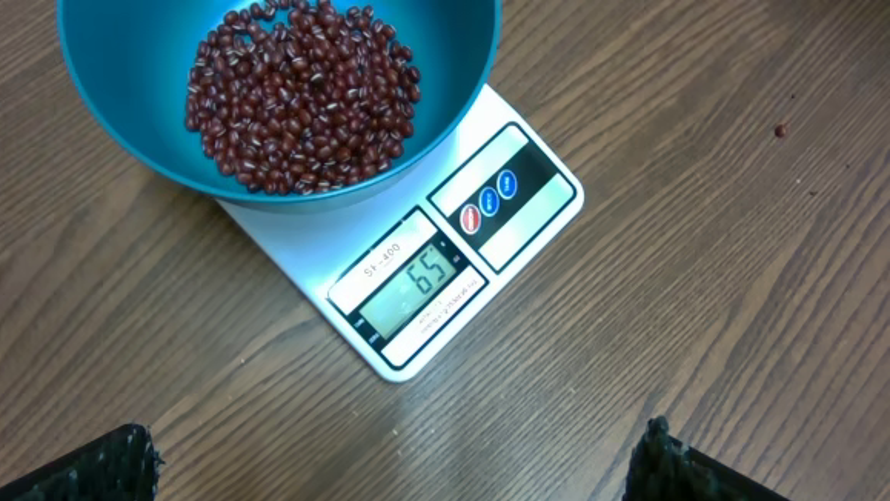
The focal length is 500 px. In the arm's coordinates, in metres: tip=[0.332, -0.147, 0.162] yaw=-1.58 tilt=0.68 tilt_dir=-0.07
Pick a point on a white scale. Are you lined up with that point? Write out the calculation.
White scale: at (400, 262)
Where the gripper would land if lowered straight down: (380, 413)
Offset right in the picture ≈ 0.008 m
Offset up in the picture ≈ 0.077 m
Picture right, in the arm's axes = (cos(yaw), sin(yaw)) = (cos(-1.58), sin(-1.58)) = (-0.009, -1.000)
Picture up, in the arm's axes = (-sin(yaw), cos(yaw)) = (1.000, -0.009)
Move = offset right × picture right + offset up × picture up = 0.008 × (-0.009, -1.000) + 0.077 × (1.000, -0.009) = (0.077, -0.009) m
Goal = tip + move = (0.332, -0.147) + (0.077, -0.009) = (0.409, -0.156) m
Length of the move = √(0.077² + (-0.009)²) = 0.078 m
Lined up (within 0.02 m)? 0.078 ≥ 0.02, so no
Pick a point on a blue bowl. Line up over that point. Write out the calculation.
Blue bowl: at (129, 39)
Where the gripper would land if lowered straight down: (380, 413)
Offset right in the picture ≈ -0.113 m
Offset up in the picture ≈ 0.158 m
Picture right, in the arm's axes = (cos(yaw), sin(yaw)) = (cos(-1.58), sin(-1.58)) = (-0.009, -1.000)
Picture up, in the arm's axes = (-sin(yaw), cos(yaw)) = (1.000, -0.009)
Move = offset right × picture right + offset up × picture up = -0.113 × (-0.009, -1.000) + 0.158 × (1.000, -0.009) = (0.159, 0.112) m
Goal = tip + move = (0.332, -0.147) + (0.159, 0.112) = (0.491, -0.035) m
Length of the move = √(0.159² + 0.112²) = 0.194 m
Lined up before the move (within 0.02 m)? 0.194 ≥ 0.02, so no
